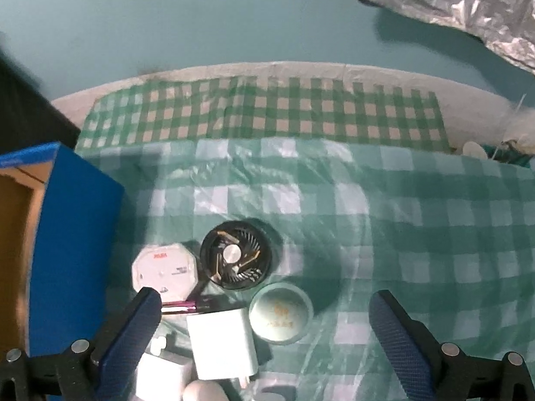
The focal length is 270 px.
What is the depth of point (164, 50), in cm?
61.0
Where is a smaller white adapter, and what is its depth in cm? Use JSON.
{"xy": [162, 376], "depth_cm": 19.6}
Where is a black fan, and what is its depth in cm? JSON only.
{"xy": [237, 257], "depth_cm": 21.5}
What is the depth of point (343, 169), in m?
0.25
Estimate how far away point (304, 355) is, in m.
0.21
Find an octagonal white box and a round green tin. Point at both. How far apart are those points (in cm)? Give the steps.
Octagonal white box: pixel (164, 270), depth: about 22.6 cm
Round green tin: pixel (281, 313), depth: about 16.8 cm
Offset in the image plane: about 10.2 cm
Depth offset = 22.6 - 16.8 = 5.8 cm
Distance = sqrt(offset in the image plane^2 + depth offset^2) = sqrt(10.2^2 + 5.8^2) = 11.7 cm
